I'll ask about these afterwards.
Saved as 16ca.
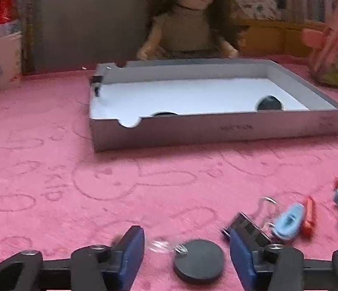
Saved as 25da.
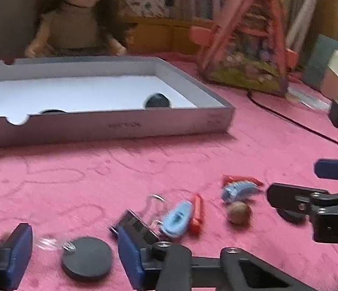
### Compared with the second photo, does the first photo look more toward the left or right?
left

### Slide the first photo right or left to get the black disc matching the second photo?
left

